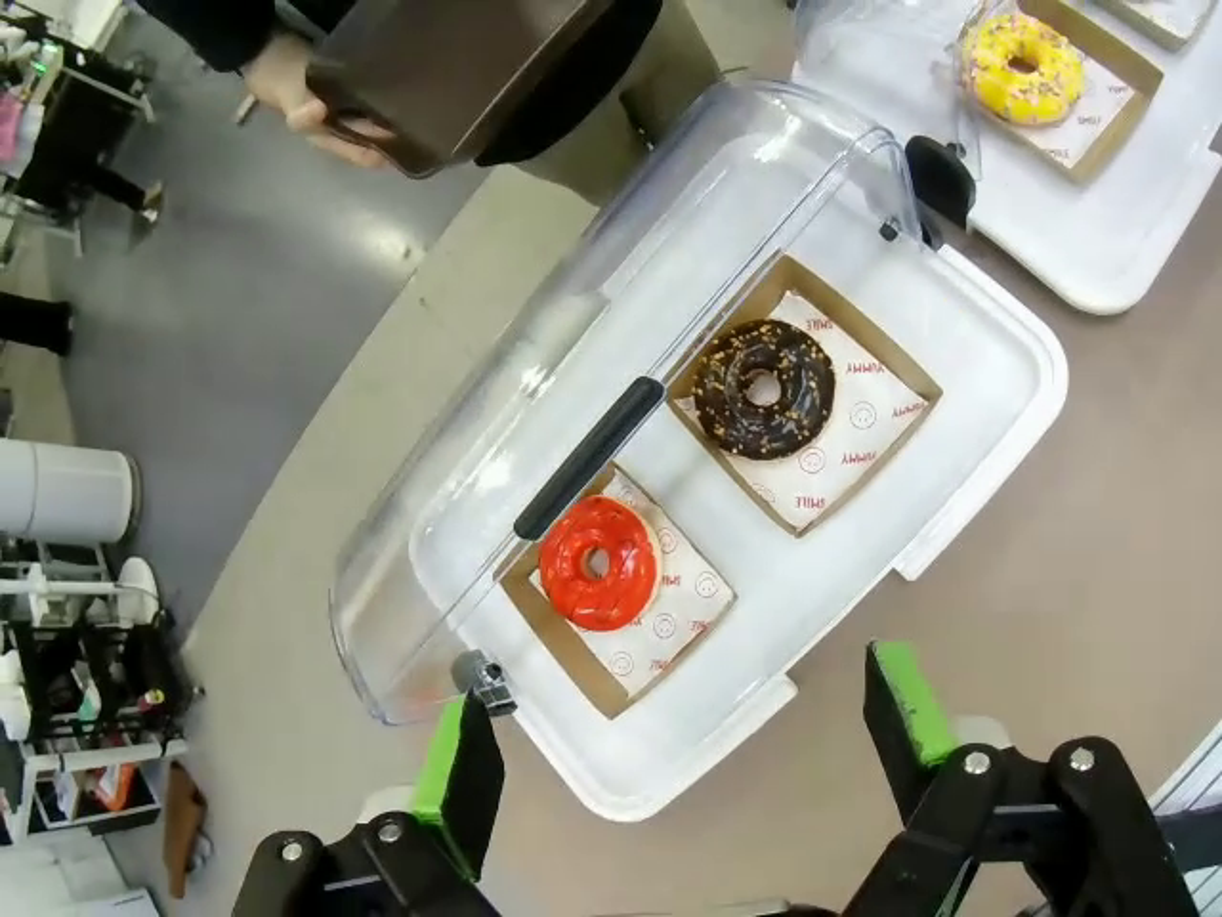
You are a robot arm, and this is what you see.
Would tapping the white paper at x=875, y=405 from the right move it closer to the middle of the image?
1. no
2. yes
2
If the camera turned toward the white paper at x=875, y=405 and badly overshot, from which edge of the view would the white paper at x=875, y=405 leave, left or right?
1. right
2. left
2
